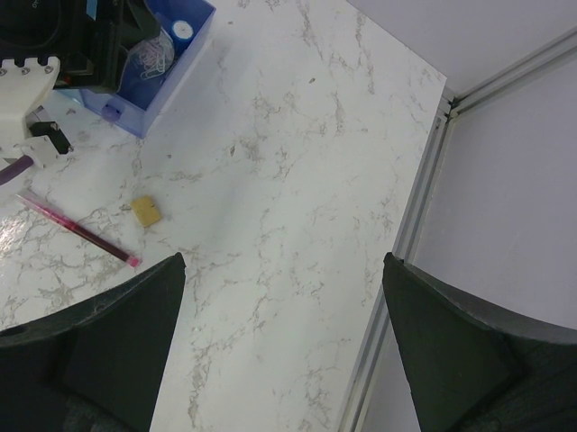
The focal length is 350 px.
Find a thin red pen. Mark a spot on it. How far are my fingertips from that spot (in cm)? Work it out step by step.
Where the fingertips would meet: pixel (282, 266), depth ≈ 14.9 cm
Thin red pen: pixel (29, 198), depth ≈ 37.3 cm
Forward = object depth - fingertip depth = 37.3 - 14.9 = 22.4 cm
Right of the fingertips ≈ -27.3 cm
Down from the fingertips ≈ -4.0 cm
Distance = sqrt(forward^2 + right^2 + down^2) = sqrt(22.4^2 + (-27.3)^2 + (-4.0)^2) = 35.5 cm
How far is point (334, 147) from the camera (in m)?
0.527
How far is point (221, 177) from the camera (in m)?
0.456
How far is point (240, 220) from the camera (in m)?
0.455
